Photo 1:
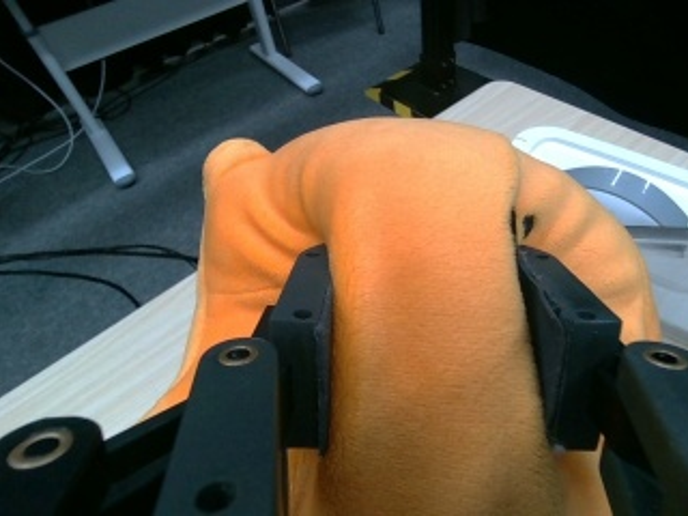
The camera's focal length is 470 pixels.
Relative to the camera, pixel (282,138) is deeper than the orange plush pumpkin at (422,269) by 5.2 feet.
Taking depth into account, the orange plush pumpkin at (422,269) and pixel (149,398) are 1.1 feet apart.
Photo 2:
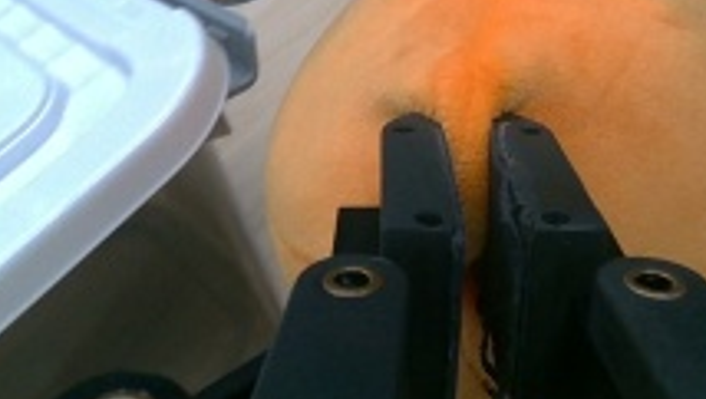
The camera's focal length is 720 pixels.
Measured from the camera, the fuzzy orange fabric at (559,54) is 0.4 feet away.
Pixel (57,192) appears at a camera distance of 0.5 feet.
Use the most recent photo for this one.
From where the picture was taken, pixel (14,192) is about 0.6 feet away.
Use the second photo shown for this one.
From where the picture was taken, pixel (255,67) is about 0.8 feet away.
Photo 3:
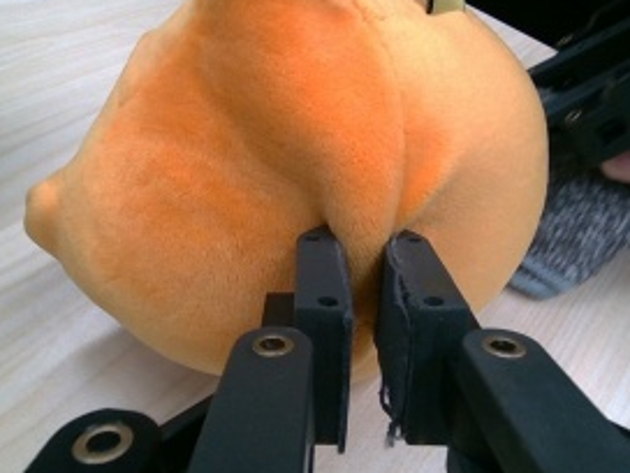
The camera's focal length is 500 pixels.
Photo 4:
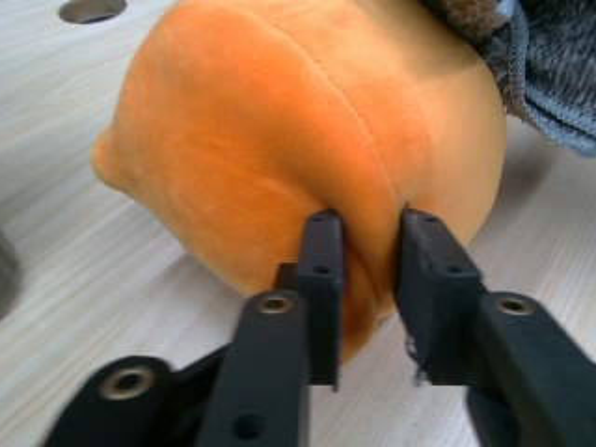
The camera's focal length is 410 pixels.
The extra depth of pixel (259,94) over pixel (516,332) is 0.1 feet.
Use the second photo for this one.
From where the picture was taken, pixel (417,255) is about 0.3 feet away.
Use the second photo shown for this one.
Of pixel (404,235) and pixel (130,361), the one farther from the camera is pixel (130,361).
